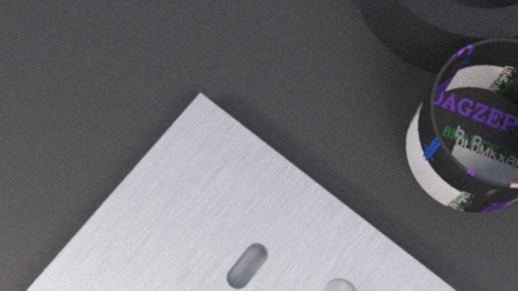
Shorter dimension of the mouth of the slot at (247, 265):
1 cm
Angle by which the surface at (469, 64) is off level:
89°
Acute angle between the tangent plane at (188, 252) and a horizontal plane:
0°
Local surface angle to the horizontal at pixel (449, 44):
90°
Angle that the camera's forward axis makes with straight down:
16°
